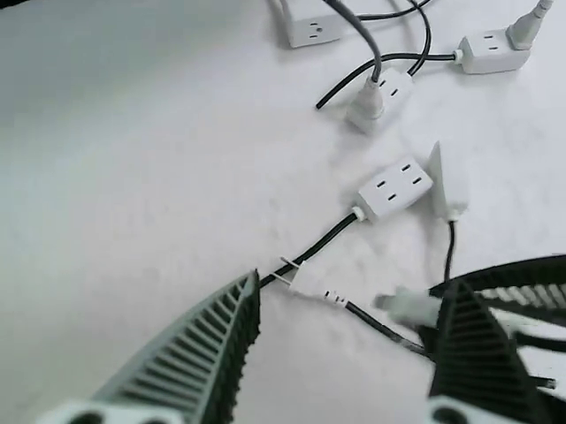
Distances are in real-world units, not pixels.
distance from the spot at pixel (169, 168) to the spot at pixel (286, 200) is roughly 0.08 metres
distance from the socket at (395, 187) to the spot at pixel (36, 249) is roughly 0.24 metres
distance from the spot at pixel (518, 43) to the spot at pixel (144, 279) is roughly 0.31 metres
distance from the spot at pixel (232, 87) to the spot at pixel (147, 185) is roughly 0.09 metres
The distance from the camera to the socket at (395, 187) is 0.26 metres.
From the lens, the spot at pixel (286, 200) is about 0.27 metres away.
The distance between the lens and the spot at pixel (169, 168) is 0.28 metres.
